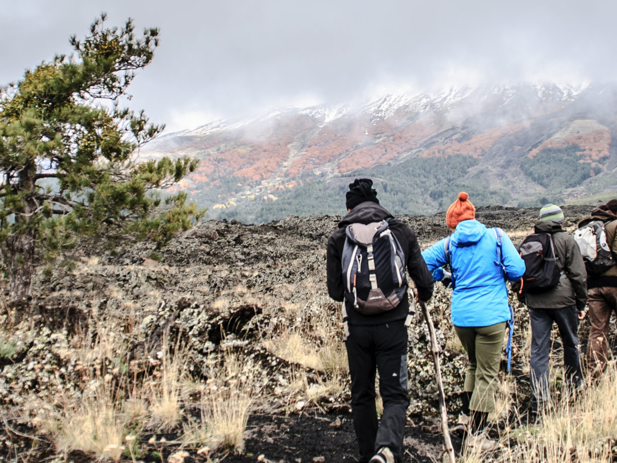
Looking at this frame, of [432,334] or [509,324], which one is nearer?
[432,334]

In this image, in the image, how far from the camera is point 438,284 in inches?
450

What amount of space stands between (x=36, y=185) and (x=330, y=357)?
7138mm

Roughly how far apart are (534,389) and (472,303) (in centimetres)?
101

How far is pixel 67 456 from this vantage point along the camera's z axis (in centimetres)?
371

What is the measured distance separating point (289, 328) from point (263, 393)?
1895 millimetres

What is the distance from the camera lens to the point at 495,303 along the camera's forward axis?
4608 mm

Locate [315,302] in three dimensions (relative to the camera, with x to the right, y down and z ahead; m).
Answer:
(0.13, 1.15, 9.43)

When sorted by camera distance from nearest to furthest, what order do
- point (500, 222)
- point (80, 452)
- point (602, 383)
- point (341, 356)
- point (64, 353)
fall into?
point (80, 452), point (602, 383), point (64, 353), point (341, 356), point (500, 222)

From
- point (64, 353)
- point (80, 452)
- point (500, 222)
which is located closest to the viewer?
point (80, 452)

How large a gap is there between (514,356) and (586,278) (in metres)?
1.76

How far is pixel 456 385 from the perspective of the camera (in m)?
5.71

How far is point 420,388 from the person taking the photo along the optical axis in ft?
19.0

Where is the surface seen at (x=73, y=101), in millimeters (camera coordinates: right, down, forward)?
(-4595, -2558, 10716)

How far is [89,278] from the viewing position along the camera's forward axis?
19272 mm

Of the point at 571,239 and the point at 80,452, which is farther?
the point at 571,239

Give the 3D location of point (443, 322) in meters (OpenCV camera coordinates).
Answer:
(1.95, 1.27, 8.10)

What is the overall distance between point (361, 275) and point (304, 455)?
1524mm

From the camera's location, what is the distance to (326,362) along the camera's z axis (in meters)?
6.49

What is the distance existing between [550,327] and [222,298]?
30.5 feet

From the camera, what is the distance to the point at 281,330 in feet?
24.9

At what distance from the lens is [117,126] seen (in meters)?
10.8

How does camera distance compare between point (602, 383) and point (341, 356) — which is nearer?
point (602, 383)
